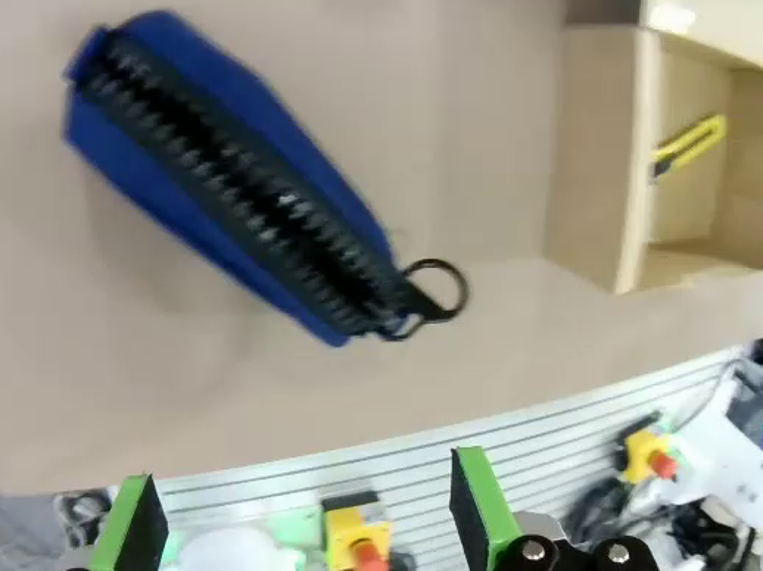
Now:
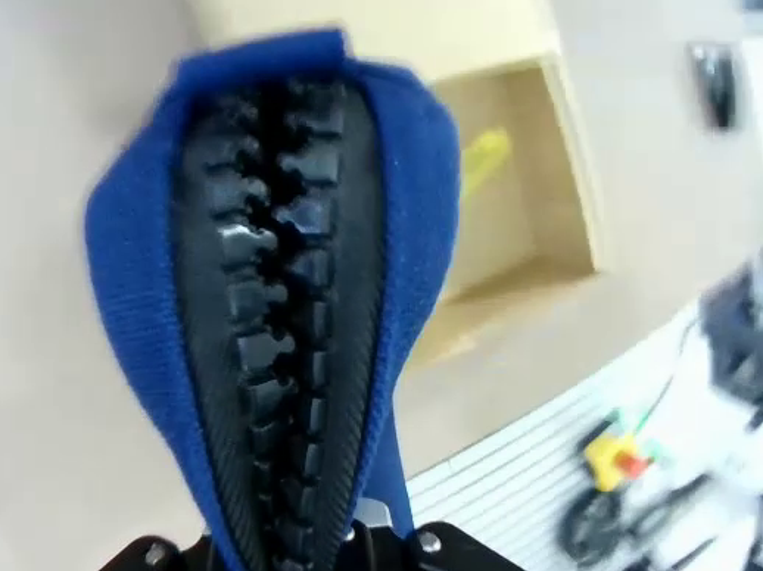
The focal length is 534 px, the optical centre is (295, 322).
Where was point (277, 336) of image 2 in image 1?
moved
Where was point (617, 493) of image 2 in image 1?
[630, 491]
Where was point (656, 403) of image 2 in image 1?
[686, 420]
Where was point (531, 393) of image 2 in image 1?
[657, 357]
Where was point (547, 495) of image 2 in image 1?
[580, 470]
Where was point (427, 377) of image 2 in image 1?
[607, 305]
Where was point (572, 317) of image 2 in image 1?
[704, 303]
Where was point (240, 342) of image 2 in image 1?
moved
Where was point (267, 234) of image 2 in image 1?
moved
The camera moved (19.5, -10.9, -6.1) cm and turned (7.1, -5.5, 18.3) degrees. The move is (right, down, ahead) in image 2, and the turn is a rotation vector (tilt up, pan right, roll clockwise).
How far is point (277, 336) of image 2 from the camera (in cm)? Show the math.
Same point in image 1: it moved, so can't triangulate
Estimated depth: about 7.7 cm
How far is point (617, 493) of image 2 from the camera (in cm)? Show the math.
Same point in image 1: (630, 491)
Lens distortion: too large to triangulate
Estimated depth: about 72.5 cm
